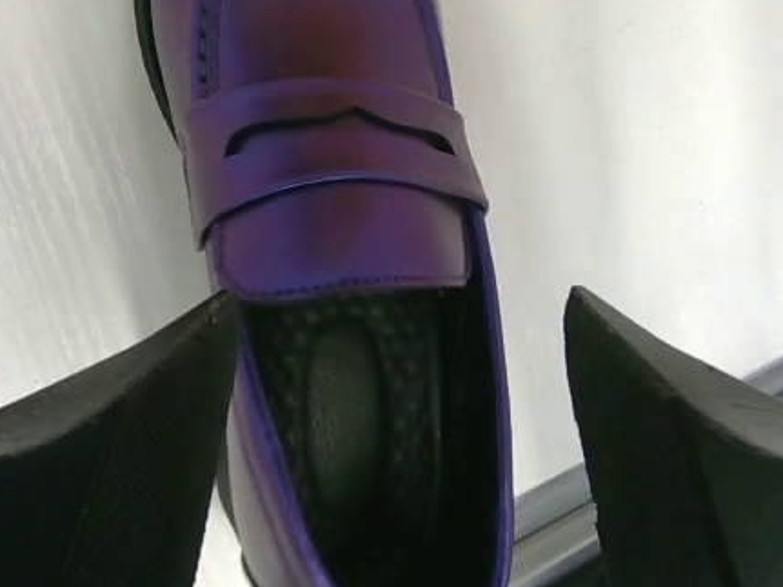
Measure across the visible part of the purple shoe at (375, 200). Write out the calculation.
Actual size ≈ 7.9 cm
Edge pixels: (195, 235), (479, 181)
Size in pixels = sqrt((479 - 195)^2 + (235 - 181)^2) = 289 px
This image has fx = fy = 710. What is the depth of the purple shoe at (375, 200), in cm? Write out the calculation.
Distance from the camera = focal length * actual size / size in pixels = 710 * 7.9 / 289 = 19.4 cm
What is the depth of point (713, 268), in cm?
35.5
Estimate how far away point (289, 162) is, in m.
0.169
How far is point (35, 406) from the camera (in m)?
0.088
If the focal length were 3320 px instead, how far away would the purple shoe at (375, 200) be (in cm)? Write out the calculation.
Distance from the camera = focal length * actual size / size in pixels = 3320 * 7.9 / 289 = 90.8 cm
